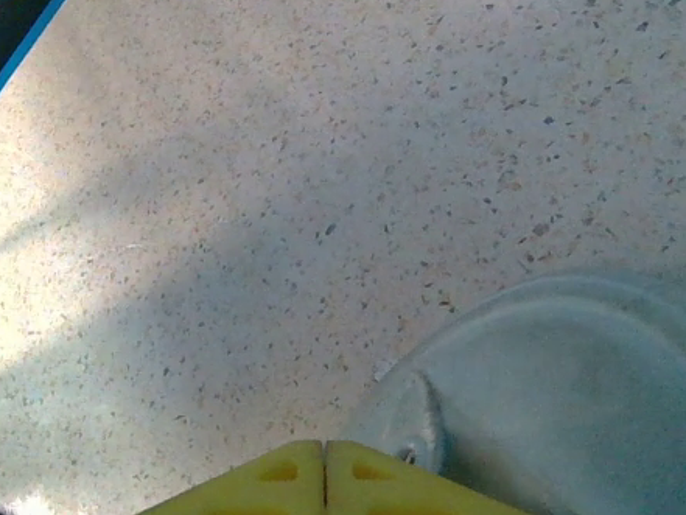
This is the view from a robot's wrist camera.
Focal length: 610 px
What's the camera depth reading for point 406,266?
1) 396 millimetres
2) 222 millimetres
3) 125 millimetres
2) 222 millimetres
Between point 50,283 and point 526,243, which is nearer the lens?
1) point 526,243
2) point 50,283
1) point 526,243
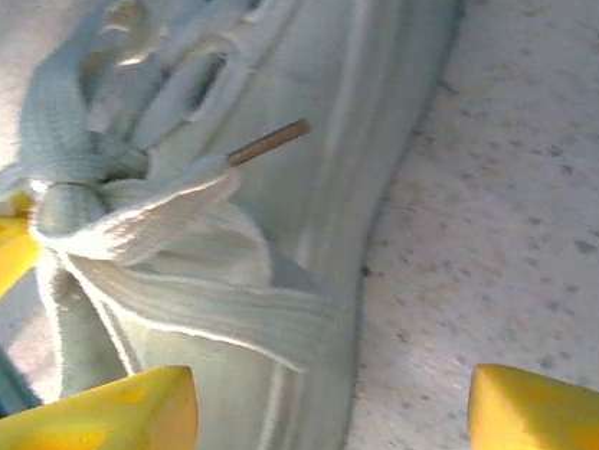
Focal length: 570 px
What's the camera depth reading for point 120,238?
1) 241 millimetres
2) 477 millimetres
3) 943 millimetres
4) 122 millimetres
4) 122 millimetres
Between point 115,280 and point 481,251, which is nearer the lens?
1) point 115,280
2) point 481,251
1) point 115,280
